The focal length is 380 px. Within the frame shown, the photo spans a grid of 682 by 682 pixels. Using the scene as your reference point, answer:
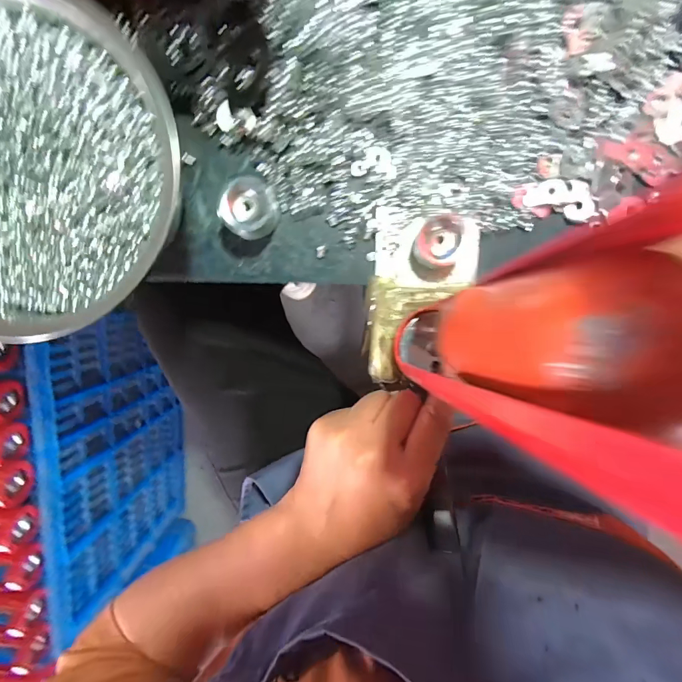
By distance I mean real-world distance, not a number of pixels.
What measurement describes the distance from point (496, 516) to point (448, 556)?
48mm

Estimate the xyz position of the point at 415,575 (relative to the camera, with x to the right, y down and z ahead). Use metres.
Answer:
(0.038, 0.121, 0.193)

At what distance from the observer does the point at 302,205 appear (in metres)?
0.27

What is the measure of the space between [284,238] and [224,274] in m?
0.05

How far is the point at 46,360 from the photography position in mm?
492

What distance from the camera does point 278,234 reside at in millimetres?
280

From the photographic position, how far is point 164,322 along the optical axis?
0.36 metres

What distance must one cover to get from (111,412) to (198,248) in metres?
0.49

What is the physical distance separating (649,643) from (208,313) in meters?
0.45

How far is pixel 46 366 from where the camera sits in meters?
0.49

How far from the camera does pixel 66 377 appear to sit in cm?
53.4

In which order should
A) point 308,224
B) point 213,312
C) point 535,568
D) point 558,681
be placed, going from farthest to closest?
1. point 213,312
2. point 308,224
3. point 535,568
4. point 558,681

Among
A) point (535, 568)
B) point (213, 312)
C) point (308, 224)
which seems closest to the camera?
point (535, 568)

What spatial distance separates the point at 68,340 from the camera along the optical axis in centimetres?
53.8

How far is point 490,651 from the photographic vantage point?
0.496 ft

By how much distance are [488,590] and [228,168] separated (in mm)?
304

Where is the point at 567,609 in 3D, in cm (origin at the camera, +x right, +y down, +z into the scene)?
(9.5, 11.3, 15.7)

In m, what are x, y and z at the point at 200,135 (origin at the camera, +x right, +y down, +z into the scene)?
(-0.103, -0.150, 0.273)

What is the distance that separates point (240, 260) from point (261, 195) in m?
0.05

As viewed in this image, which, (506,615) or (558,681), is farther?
(506,615)

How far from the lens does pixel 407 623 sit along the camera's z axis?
16.4 cm

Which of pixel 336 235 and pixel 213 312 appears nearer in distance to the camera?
pixel 336 235

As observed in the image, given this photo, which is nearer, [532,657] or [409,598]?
[532,657]
